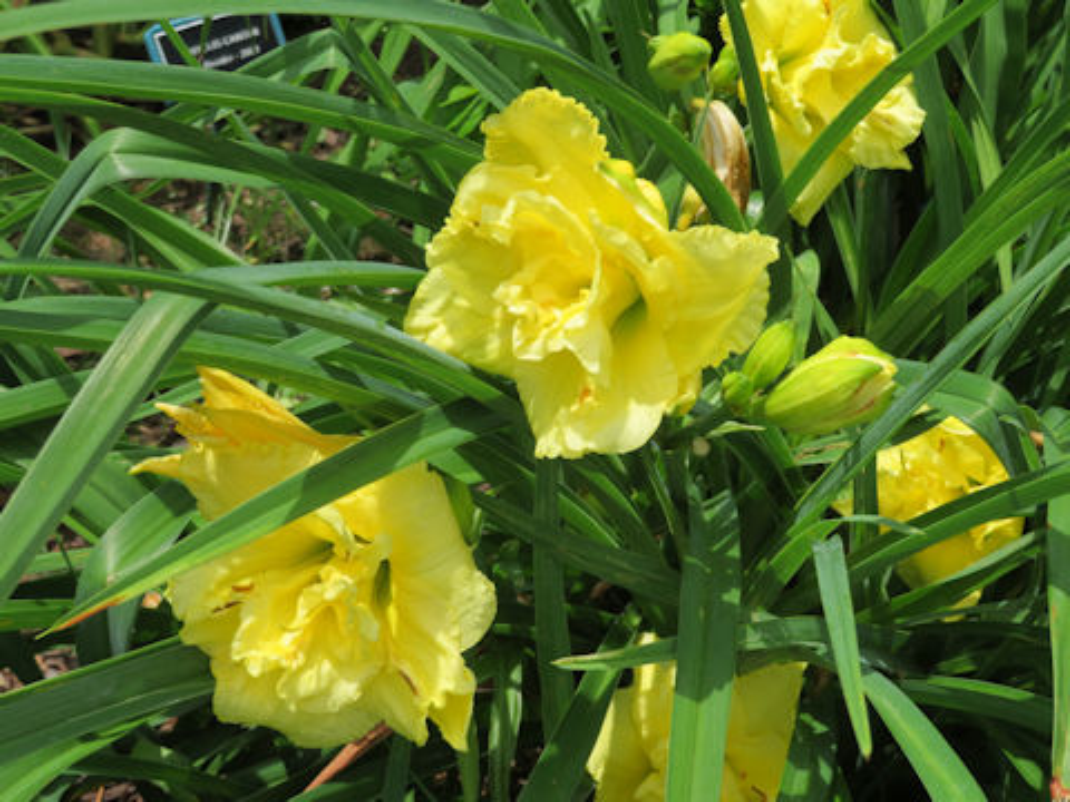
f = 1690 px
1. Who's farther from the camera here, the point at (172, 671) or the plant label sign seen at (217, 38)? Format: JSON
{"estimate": "plant label sign seen at (217, 38)"}
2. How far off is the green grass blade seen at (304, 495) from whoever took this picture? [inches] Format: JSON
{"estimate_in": 21.6}
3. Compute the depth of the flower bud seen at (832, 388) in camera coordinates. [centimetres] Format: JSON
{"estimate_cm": 55.7}
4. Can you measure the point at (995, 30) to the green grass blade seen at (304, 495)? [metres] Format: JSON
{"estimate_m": 0.452}
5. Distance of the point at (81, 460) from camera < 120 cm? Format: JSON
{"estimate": true}
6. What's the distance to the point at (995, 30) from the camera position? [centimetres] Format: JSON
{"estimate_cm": 81.8}
